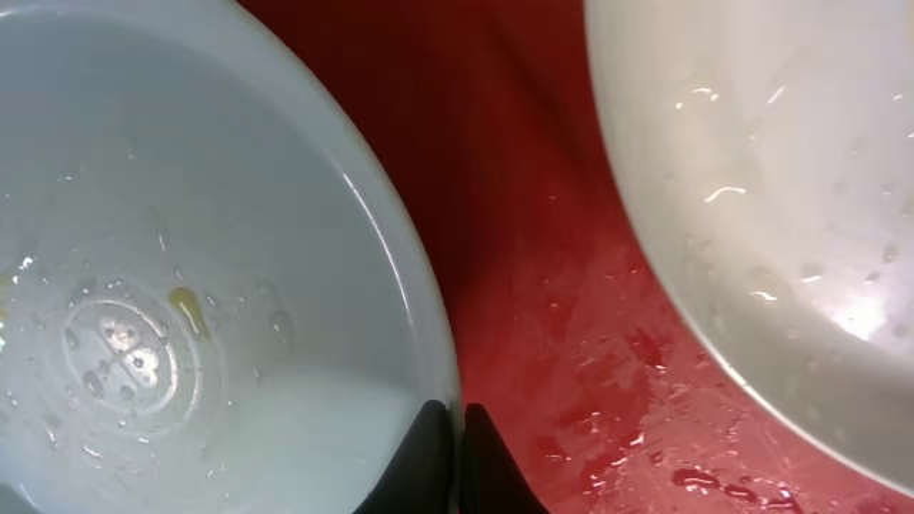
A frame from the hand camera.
Q: Give the along-axis distance from the fingertip plane to the red tray at (644, 386). Don't use digits.
A: one centimetre
Q: From the jaws, how far left or right is the red tray at (644, 386)? Don't use digits.
A: right four centimetres
